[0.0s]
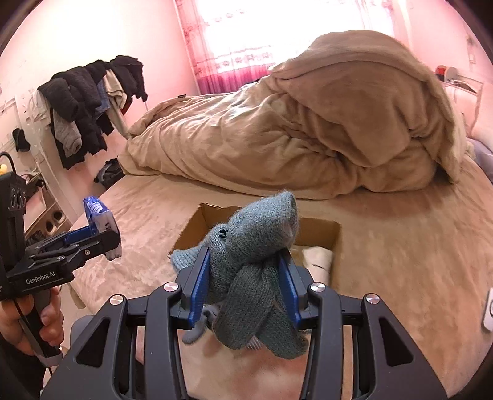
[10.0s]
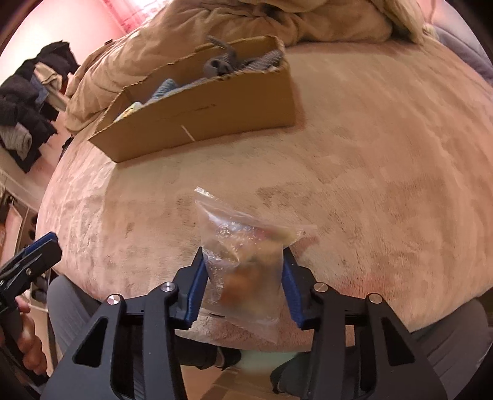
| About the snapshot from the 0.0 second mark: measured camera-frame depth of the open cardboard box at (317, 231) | 29.2 cm |
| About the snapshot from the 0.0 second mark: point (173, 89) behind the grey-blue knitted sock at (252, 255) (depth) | 211.9 cm |
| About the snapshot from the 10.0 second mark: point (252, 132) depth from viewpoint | 18.3 cm |
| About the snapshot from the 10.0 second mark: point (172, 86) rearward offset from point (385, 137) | 6.9 cm |
